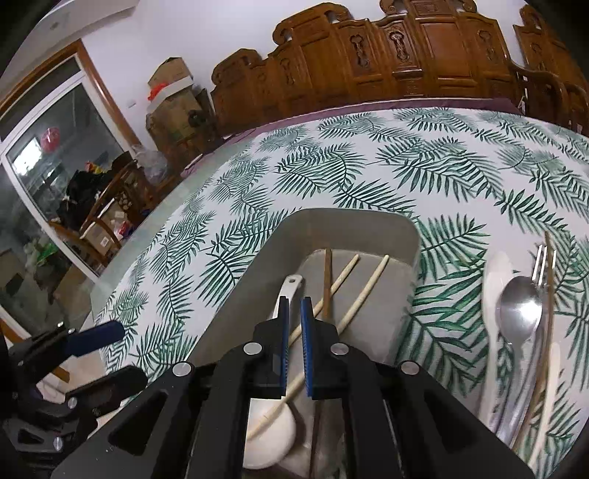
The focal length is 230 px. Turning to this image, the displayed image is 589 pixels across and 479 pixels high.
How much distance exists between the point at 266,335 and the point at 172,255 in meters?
0.364

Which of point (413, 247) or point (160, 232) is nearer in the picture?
point (413, 247)

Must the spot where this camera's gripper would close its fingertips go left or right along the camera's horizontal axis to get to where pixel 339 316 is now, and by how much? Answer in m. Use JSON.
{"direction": "right", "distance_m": 0.037}

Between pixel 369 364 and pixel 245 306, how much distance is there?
0.130 metres

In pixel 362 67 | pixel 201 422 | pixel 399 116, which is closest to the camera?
pixel 201 422

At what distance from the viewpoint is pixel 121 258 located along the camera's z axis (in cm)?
54.5

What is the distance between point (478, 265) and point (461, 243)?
0.029 metres

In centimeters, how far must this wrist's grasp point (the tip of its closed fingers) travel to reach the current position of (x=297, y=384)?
6.5

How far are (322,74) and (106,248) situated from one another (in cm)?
177.5

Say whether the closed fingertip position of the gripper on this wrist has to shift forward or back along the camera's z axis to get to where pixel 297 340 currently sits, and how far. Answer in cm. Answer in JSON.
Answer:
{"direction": "forward", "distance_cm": 4.5}

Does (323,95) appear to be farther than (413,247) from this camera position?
Yes

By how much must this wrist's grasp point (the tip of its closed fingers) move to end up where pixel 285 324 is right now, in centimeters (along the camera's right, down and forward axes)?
(-0.5, -0.4, -3.4)

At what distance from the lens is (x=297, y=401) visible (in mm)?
139

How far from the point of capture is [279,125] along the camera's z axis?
48.73 inches

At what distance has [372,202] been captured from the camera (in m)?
0.257

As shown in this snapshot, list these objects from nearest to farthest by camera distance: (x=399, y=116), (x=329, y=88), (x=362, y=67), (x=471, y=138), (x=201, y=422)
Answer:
(x=201, y=422) → (x=471, y=138) → (x=399, y=116) → (x=362, y=67) → (x=329, y=88)

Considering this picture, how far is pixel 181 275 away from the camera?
322mm

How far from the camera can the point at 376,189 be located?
27.0cm

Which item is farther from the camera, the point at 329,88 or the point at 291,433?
the point at 329,88

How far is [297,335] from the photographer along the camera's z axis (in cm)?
17.6

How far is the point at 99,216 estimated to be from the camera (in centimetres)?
108.6

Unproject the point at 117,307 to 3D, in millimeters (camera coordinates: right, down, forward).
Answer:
(-361, 121, 353)

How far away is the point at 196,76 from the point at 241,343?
225.1cm

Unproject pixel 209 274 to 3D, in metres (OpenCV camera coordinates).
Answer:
(-0.113, 0.035, 0.292)

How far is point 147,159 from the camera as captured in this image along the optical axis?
147.8 centimetres

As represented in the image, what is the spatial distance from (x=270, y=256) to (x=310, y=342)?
0.397ft

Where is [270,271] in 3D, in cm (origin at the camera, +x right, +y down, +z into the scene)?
(-2.1, 2.0, 20.0)
